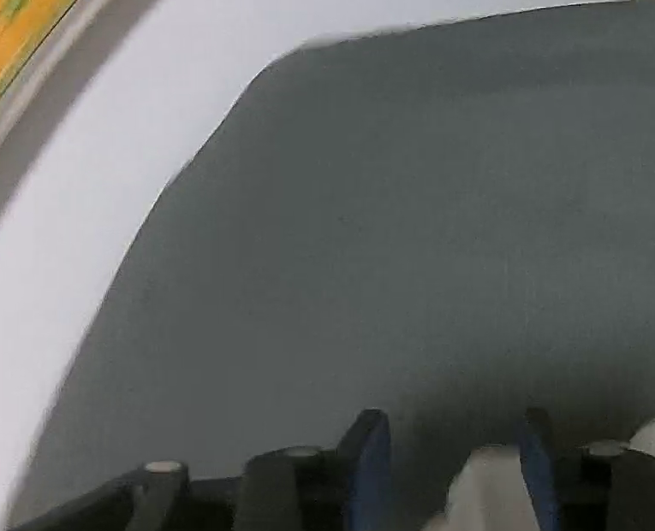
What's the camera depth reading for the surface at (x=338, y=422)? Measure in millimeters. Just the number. 228
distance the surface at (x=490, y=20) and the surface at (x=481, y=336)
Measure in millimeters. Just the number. 180
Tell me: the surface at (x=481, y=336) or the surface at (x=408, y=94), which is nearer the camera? surface at (x=481, y=336)
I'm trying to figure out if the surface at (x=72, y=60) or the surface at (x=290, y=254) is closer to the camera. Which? surface at (x=290, y=254)
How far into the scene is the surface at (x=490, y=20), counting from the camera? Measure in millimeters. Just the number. 301
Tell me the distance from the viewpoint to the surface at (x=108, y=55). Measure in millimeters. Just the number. 445
